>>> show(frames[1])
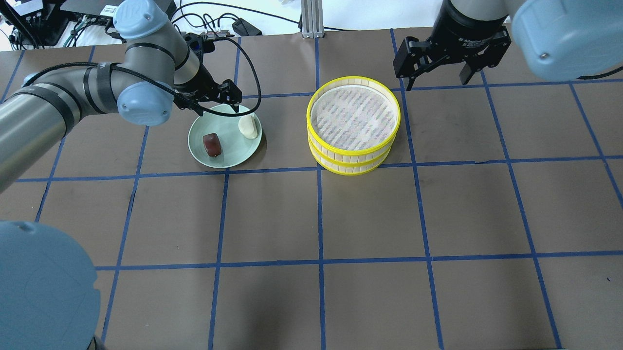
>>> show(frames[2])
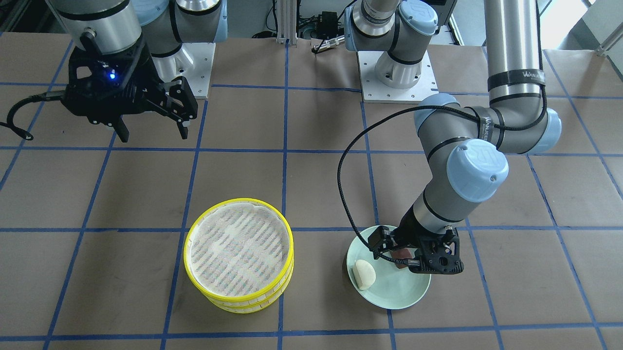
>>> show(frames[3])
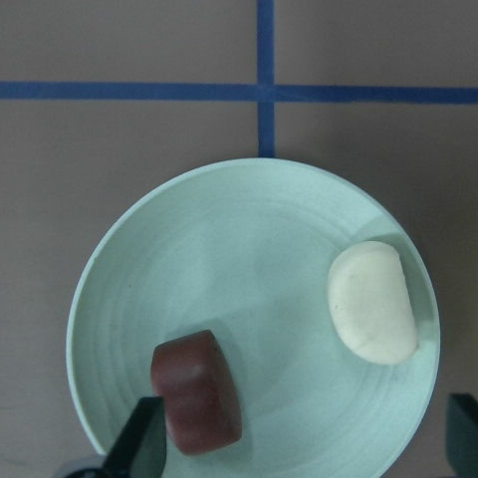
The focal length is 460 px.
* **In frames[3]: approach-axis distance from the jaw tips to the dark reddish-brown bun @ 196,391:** 67 millimeters
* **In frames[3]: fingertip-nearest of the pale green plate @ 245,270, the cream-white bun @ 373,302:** the cream-white bun
